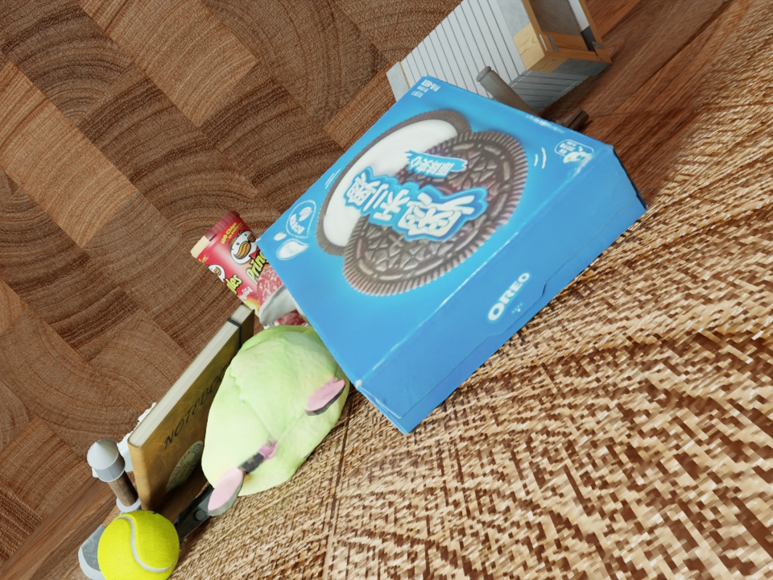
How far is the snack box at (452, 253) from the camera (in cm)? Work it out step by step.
Endpoints: (353, 384), (609, 145)
Physical size ≈ 24.4 cm
Size in the image = sqrt((609 - 353)^2 + (384 - 145)^2) = 350 px
Focal length ≈ 740 px
Distance = focal length * physical size / size in the image = 740 * 24.4 / 350 = 51.6 cm
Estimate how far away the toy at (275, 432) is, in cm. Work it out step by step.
Endpoints: (336, 361), (208, 511)
Physical size ≈ 16.1 cm
Size in the image = sqrt((336 - 208)^2 + (511 - 361)^2) = 197 px
Distance = focal length * physical size / size in the image = 740 * 16.1 / 197 = 60.5 cm
